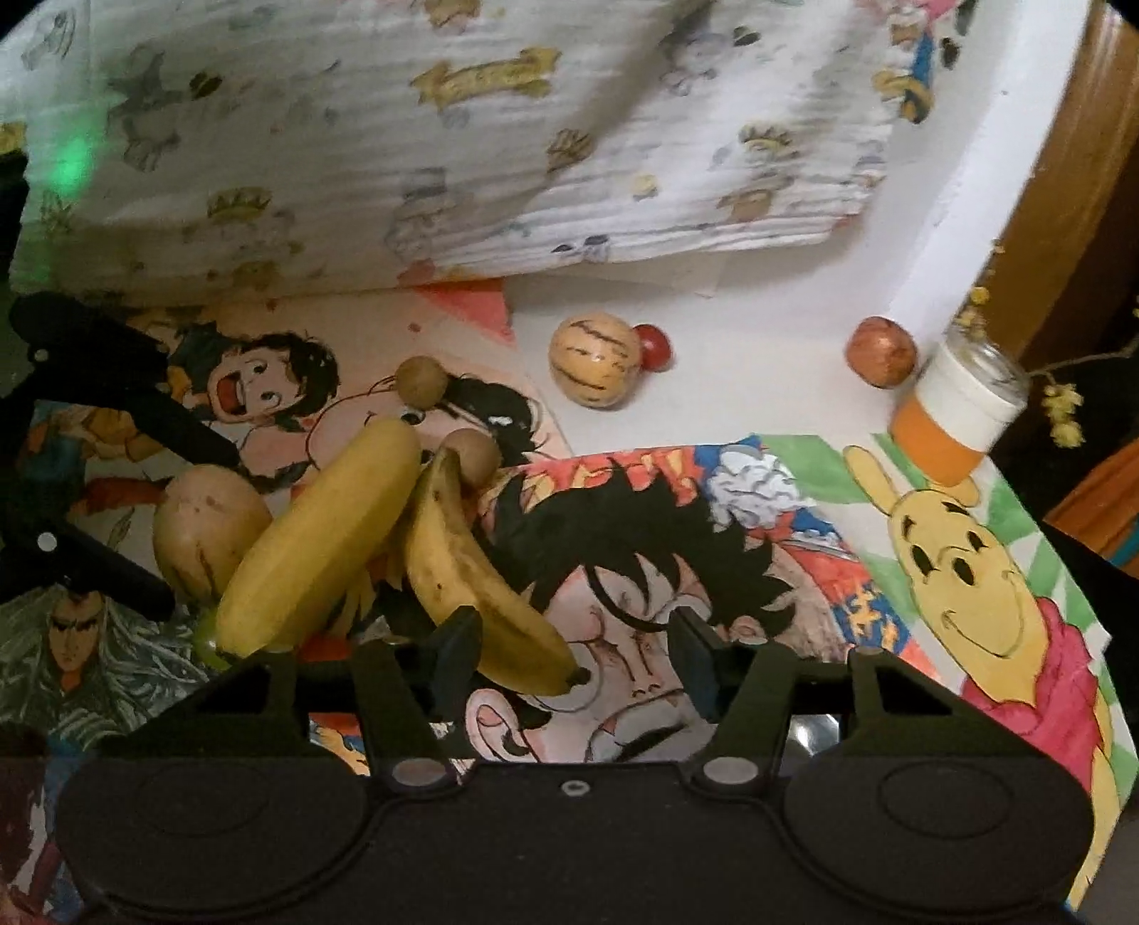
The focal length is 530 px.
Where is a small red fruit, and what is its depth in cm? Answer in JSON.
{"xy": [655, 347], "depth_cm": 33.4}
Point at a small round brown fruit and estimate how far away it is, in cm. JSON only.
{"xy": [467, 456], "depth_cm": 23.4}
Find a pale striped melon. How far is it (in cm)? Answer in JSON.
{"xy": [595, 360], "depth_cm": 27.4}
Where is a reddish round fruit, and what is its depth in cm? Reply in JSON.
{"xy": [881, 353], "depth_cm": 40.2}
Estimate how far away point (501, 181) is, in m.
0.258
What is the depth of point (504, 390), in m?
0.301
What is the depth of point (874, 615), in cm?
23.6
